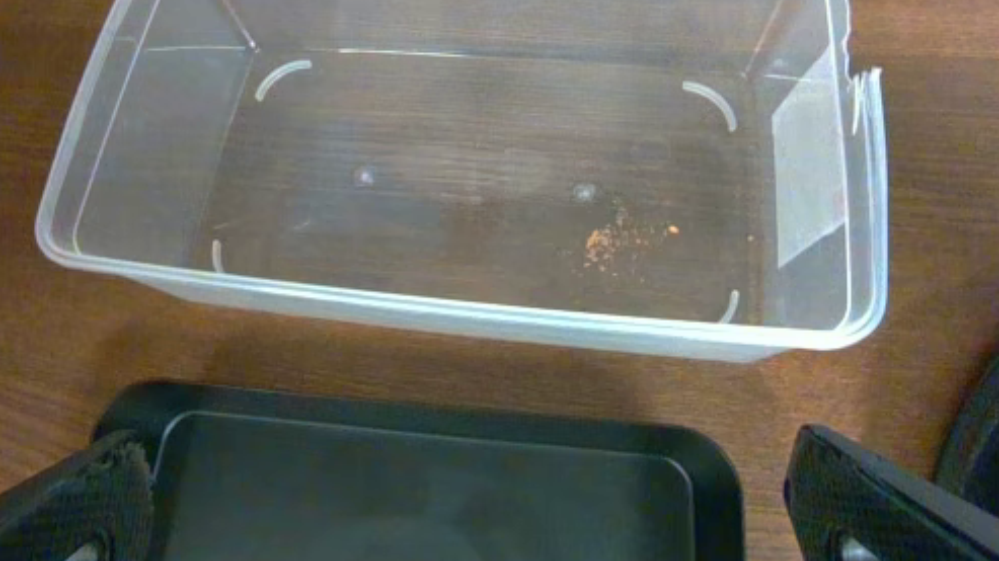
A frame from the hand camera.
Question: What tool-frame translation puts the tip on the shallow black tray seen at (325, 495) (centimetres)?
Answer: 6.9 centimeters to the left / 16.9 centimeters down / 14.6 centimeters forward

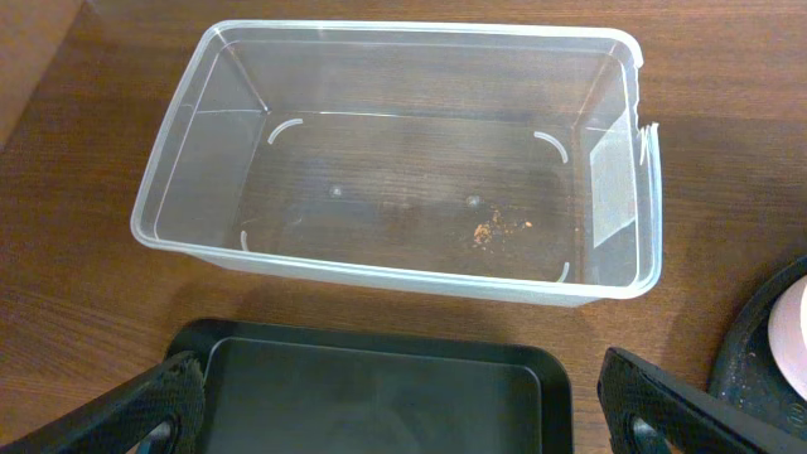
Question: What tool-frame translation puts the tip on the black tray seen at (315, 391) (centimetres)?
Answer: 6.5 centimeters to the left / 16.7 centimeters down / 14.5 centimeters forward

